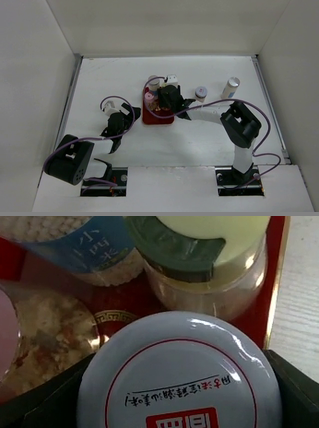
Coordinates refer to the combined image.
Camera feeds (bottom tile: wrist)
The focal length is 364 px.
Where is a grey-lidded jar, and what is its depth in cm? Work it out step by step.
Location: (180, 413)
Edge pixels: (77, 416), (281, 416)
Span in the image = 281 - 77 = 204 px
Physical span: about 6.0 cm
Distance from the camera = focal length * physical span / span in the image = 364 * 6.0 / 204 = 10.7 cm
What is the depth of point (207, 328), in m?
0.111
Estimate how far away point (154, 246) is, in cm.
10.8
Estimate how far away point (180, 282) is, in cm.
11.8
